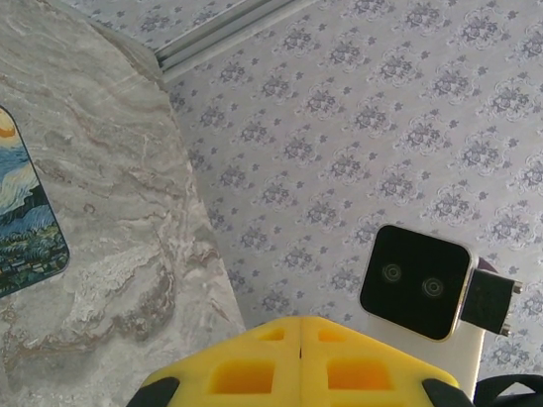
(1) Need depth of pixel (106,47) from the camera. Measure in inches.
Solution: 21.7
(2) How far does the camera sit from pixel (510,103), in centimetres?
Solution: 54.3
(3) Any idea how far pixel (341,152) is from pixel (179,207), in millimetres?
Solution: 270
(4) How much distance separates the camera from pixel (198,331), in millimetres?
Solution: 516
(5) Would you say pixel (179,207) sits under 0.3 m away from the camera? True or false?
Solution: false
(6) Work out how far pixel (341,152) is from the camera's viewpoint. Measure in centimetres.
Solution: 63.4
